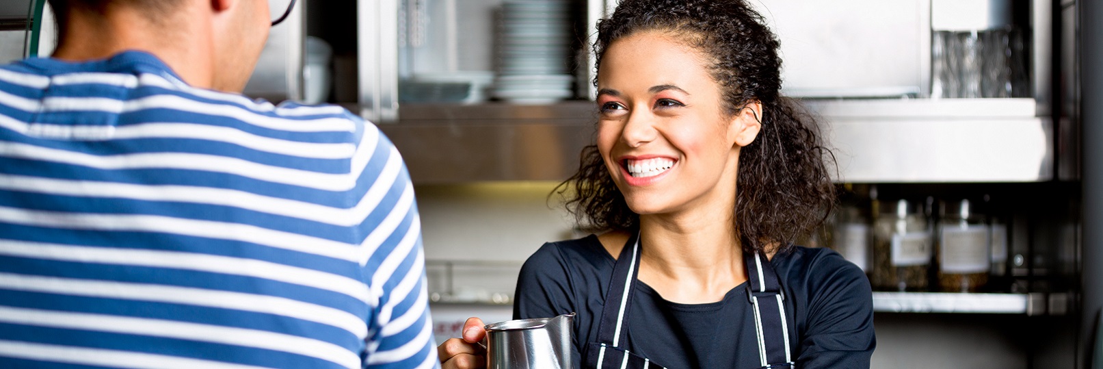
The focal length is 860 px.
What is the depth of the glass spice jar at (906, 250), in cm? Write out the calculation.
Edges: (904, 199), (900, 291)
Physical size ≈ 20.7 cm
Apparent size = sqrt((904 - 900)^2 + (291 - 199)^2) = 92 px
Distance from the camera = focal length * physical size / apparent size = 860 * 20.7 / 92 = 193.5 cm
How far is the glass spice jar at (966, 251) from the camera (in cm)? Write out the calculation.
Edges: (963, 198), (963, 292)
Physical size ≈ 20.6 cm
Apparent size = 292 - 198 = 94 px
Distance from the camera = focal length * physical size / apparent size = 860 * 20.6 / 94 = 188.5 cm
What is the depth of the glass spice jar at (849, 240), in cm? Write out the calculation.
Edges: (855, 207), (856, 265)
Physical size ≈ 13.3 cm
Apparent size = sqrt((856 - 855)^2 + (265 - 207)^2) = 58 px
Distance from the camera = focal length * physical size / apparent size = 860 * 13.3 / 58 = 197.2 cm
